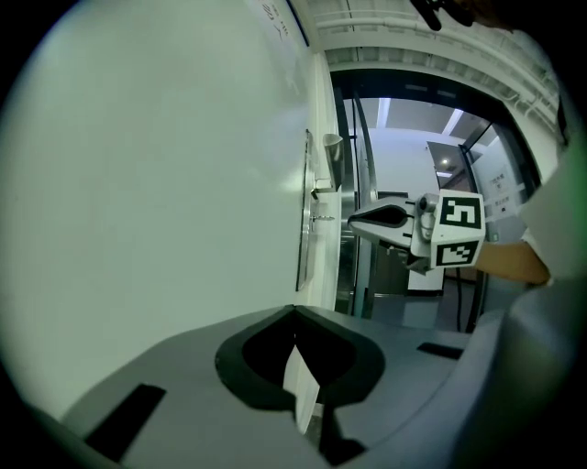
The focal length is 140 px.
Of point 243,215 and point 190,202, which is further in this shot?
point 243,215

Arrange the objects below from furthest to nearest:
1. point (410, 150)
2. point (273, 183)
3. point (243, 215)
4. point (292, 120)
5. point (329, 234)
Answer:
point (410, 150) → point (329, 234) → point (292, 120) → point (273, 183) → point (243, 215)

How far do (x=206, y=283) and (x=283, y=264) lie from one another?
115mm

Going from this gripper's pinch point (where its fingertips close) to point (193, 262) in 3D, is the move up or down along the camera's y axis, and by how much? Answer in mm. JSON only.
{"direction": "up", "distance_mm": 37}

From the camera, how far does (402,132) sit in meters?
2.609

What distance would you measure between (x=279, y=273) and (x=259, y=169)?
0.125m

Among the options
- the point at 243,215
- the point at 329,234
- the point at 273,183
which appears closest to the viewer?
the point at 243,215

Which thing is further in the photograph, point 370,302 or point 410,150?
point 410,150

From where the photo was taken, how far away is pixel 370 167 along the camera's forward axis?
1.952 feet

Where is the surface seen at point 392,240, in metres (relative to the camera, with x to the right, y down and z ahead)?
(0.142, 0.008, 0.173)

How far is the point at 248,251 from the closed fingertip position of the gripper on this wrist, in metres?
0.062

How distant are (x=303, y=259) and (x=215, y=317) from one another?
17.1 cm

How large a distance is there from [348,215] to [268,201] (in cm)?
49.2

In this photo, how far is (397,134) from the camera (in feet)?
8.692

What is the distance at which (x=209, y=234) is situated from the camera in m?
0.082

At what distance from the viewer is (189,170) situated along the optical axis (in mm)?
64

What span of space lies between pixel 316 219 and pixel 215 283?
0.233 meters

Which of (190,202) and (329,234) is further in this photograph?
(329,234)

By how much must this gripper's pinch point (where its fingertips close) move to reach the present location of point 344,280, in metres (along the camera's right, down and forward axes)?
(0.208, 0.137, 0.432)

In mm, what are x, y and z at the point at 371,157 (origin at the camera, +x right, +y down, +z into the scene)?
(409, -405, 602)

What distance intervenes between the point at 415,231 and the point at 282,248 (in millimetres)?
190

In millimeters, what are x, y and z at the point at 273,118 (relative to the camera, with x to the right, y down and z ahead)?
(-23, -143, 139)

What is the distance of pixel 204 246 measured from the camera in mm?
80

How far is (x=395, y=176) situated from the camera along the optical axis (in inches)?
103.05

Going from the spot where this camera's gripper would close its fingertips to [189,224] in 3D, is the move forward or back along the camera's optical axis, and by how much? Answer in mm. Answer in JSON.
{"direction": "back", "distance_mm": 41}

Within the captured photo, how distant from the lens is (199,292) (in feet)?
0.244

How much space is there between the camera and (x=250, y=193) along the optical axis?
119 mm
